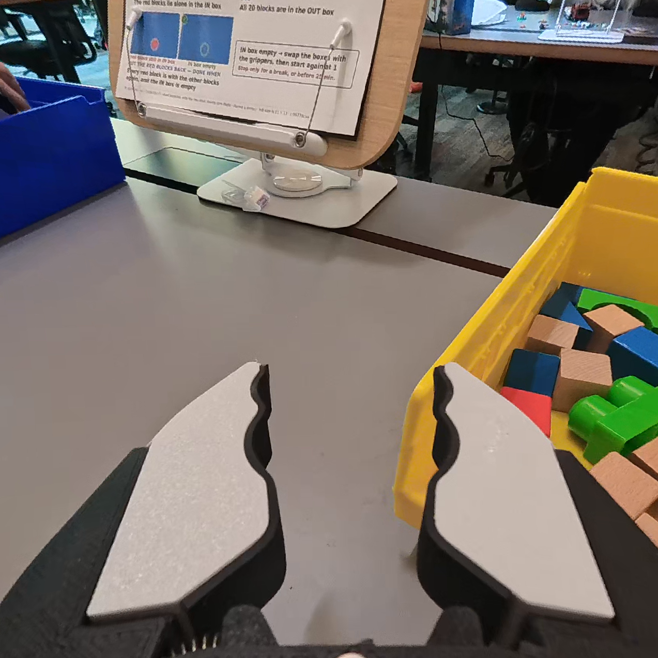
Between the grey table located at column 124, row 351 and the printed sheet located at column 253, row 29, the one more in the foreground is the grey table.
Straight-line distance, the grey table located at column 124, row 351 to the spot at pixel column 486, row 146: 309 cm.
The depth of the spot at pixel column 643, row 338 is 27 cm.
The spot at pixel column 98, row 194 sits 59 cm from the camera.
